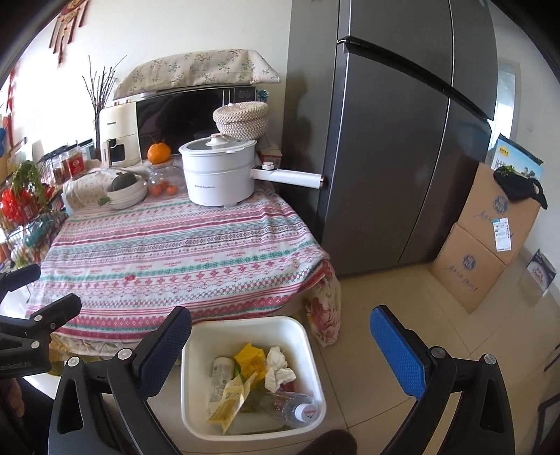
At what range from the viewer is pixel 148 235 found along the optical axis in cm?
49.4

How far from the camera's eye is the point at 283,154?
998 mm

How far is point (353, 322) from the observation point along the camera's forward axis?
67.9cm

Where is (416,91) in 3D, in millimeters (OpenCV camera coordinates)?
(384, -441, 404)

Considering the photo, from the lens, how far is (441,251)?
2.671 feet

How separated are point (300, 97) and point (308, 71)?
0.391 feet

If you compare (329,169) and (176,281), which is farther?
(329,169)

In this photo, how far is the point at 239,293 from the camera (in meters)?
0.366

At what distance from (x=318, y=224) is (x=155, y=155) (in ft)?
1.891

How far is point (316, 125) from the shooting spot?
587mm

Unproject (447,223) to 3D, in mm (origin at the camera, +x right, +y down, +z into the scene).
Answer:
(781, -105, 790)

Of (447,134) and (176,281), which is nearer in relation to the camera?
(176,281)

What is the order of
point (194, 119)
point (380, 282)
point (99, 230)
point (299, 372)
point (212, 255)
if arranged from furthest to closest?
point (380, 282)
point (194, 119)
point (99, 230)
point (212, 255)
point (299, 372)

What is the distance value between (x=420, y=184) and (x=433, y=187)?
9.0 centimetres

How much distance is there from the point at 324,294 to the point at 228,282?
0.213 m

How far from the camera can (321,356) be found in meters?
0.581

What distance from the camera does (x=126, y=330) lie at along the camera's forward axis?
294 mm
